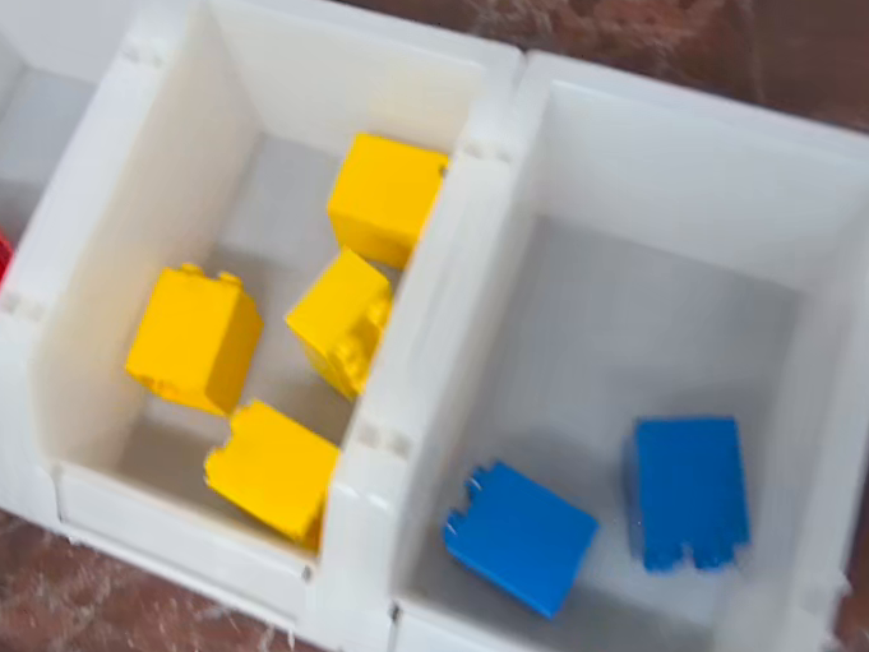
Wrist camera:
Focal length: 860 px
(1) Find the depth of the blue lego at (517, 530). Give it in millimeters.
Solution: About 271 mm.
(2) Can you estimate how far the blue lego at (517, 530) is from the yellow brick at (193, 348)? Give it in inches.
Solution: Around 5.0 in.
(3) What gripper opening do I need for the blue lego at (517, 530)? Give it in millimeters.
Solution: About 40 mm across.
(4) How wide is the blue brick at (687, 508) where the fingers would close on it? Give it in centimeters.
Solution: Something like 3.6 cm.
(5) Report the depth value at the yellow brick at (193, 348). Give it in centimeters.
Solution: Roughly 30.3 cm from the viewpoint.
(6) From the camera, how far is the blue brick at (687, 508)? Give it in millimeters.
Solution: I'd estimate 267 mm.
